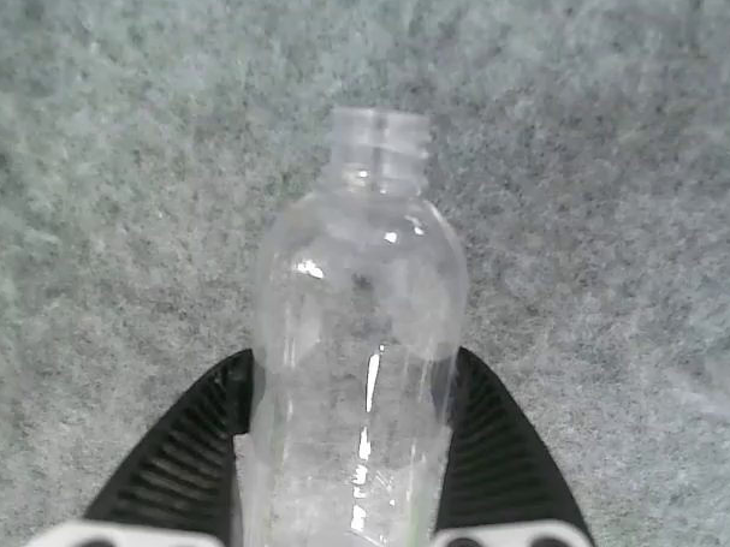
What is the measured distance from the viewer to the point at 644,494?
178 millimetres

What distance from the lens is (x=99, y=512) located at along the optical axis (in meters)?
0.079

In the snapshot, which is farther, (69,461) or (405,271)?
(69,461)

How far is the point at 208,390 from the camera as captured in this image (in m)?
0.111

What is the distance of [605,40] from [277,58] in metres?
0.074

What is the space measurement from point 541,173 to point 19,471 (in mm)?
189

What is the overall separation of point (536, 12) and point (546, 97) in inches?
0.73

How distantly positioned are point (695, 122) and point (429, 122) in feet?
0.207

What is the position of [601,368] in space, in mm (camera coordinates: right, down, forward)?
(69, 28, 158)

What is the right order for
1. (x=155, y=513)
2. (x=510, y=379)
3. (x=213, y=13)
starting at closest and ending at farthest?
(x=155, y=513), (x=213, y=13), (x=510, y=379)

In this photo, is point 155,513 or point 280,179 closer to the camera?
point 155,513

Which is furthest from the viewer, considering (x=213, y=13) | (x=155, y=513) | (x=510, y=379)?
(x=510, y=379)

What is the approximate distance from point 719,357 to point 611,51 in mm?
94

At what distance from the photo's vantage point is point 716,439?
0.167m

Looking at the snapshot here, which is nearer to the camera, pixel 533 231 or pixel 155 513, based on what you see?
pixel 155 513

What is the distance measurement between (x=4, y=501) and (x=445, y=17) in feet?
0.684

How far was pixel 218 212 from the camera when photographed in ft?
0.464

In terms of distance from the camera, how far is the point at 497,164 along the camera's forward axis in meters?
0.134

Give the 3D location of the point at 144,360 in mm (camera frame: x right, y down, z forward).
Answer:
(-65, 26, 161)

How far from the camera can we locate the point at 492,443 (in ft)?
0.322

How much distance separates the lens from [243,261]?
0.147 m

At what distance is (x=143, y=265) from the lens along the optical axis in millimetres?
149

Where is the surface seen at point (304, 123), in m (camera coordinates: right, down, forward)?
(-0.014, -0.036, 0.131)
